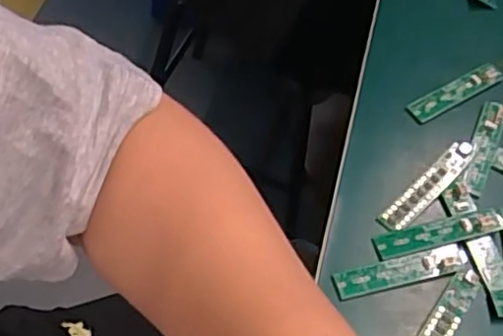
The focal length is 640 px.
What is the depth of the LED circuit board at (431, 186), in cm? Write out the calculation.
Endpoints: (385, 229), (472, 144)
Real size ≈ 7.9 cm
Size in pixels = √((472 − 385)² + (229 − 144)²) = 122 px
Depth = focal length × real size ÷ size in pixels = 640 × 7.9 ÷ 122 = 41.4 cm
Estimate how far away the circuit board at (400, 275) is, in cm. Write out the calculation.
Endpoints: (334, 288), (467, 255)
Real size ≈ 8.4 cm
Size in pixels = √((467 − 334)² + (288 − 255)²) = 137 px
Depth = focal length × real size ÷ size in pixels = 640 × 8.4 ÷ 137 = 39.2 cm
